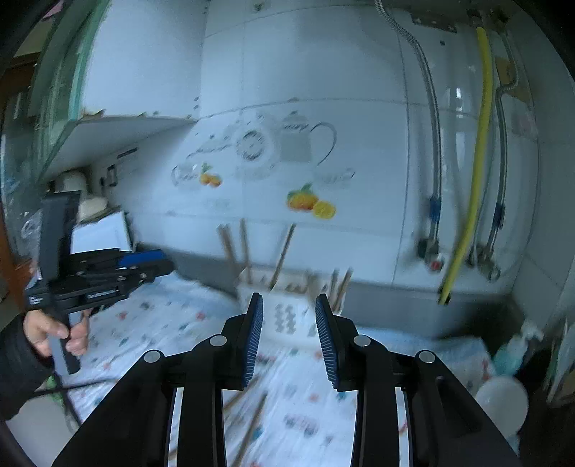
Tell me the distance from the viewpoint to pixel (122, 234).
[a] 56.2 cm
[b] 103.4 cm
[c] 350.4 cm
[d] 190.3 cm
a
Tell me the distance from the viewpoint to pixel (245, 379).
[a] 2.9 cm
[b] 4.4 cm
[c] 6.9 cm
c
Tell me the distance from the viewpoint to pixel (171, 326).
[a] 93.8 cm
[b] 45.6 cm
b
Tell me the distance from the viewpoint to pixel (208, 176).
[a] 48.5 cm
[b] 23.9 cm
a
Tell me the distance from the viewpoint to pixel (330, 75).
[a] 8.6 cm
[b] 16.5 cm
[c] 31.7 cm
c
